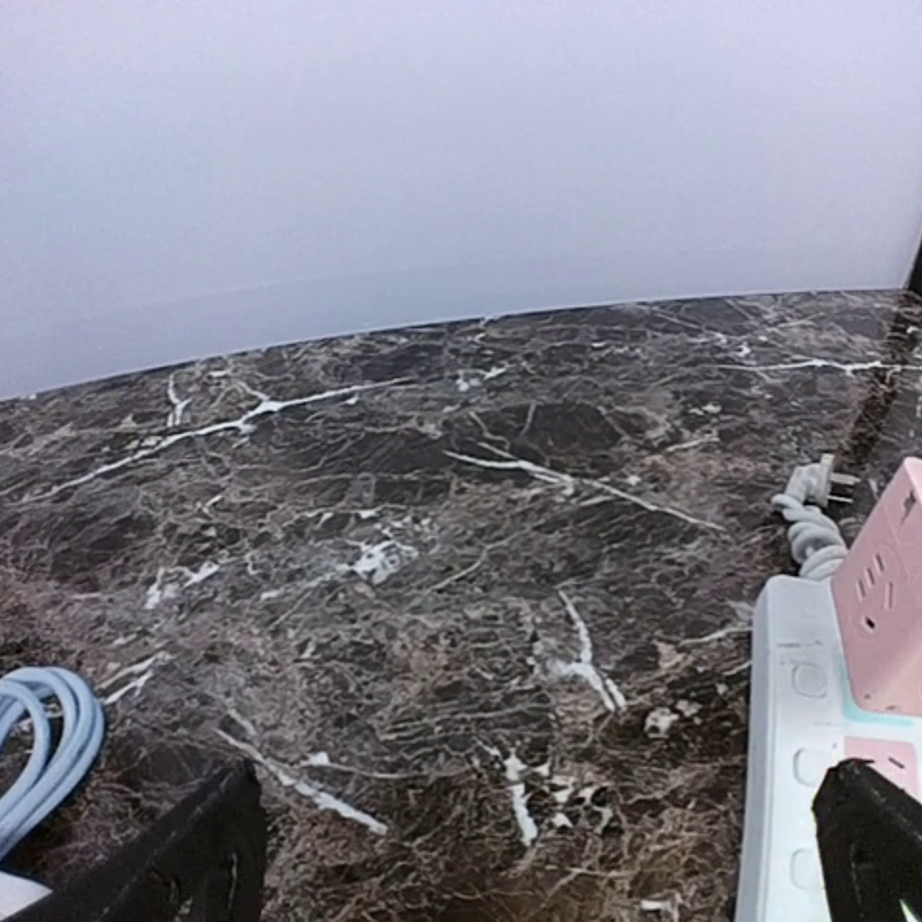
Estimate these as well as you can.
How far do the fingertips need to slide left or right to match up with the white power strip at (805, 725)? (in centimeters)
10.4 right
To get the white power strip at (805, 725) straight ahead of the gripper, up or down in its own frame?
down
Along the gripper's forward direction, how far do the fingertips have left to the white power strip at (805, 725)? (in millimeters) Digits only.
109
